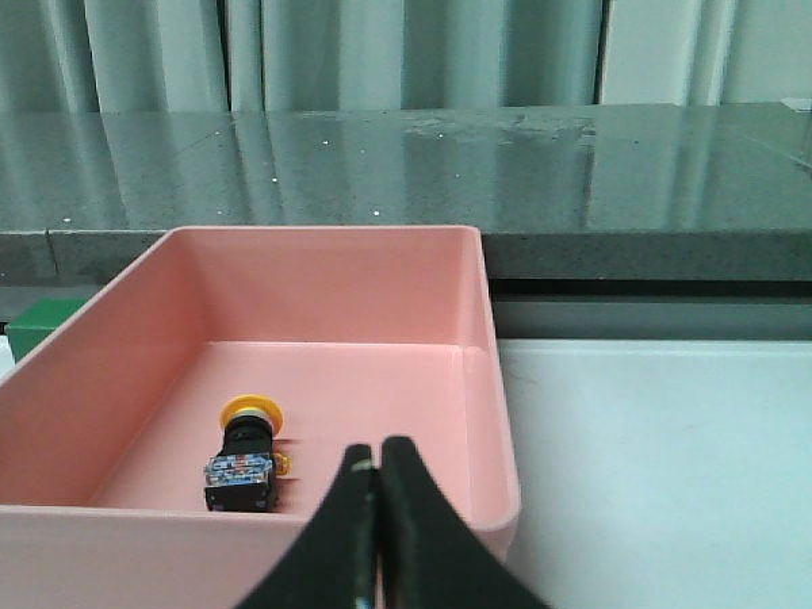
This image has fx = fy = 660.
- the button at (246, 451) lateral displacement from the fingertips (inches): left: 3.0
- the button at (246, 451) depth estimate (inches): 14.8
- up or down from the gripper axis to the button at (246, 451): down
